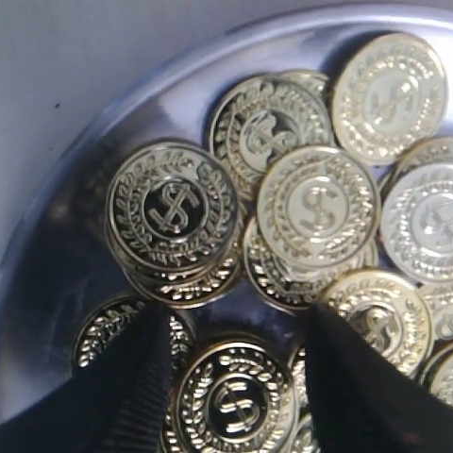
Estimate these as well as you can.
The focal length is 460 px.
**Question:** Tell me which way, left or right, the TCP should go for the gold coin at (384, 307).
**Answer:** Looks like right.

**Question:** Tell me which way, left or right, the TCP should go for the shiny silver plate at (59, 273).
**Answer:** Looks like left.

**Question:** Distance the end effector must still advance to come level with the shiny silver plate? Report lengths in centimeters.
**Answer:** The shiny silver plate: 0.5 cm.

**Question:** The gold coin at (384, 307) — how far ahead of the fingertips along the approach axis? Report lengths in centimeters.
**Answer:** 1.0 cm in the pointing direction.

